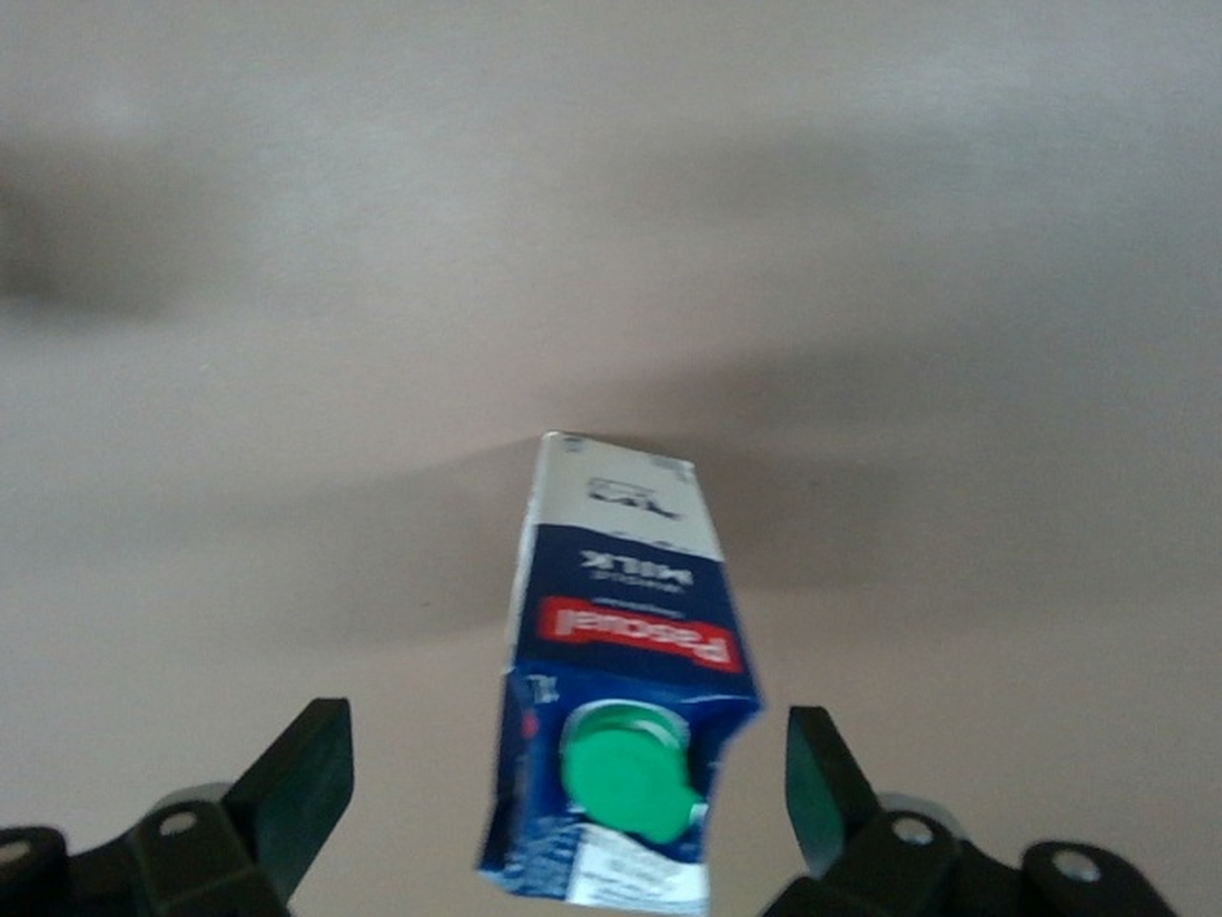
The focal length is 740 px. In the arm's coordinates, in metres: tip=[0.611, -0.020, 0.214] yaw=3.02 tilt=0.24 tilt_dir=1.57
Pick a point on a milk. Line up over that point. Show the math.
Milk: pixel (621, 621)
Going straight down, the gripper lands at: (573, 671)
Gap right in the image ≈ 0.013 m
Gap up in the image ≈ 0.001 m
Image right, in the arm's axes = (cos(yaw), sin(yaw)) = (cos(3.02), sin(3.02)) = (-0.993, 0.121)
Image up, in the arm's axes = (-sin(yaw), cos(yaw)) = (-0.121, -0.993)
Move = gap right × image right + gap up × image up = 0.013 × (-0.993, 0.121) + 0.001 × (-0.121, -0.993) = (-0.013, 0.001) m
Target = tip + move = (0.611, -0.020) + (-0.013, 0.001) = (0.598, -0.019) m
Length of the move = √((-0.013)² + 0.001²) = 0.013 m
Lined up before moving (within 0.02 m)? 0.013 < 0.02, so yes
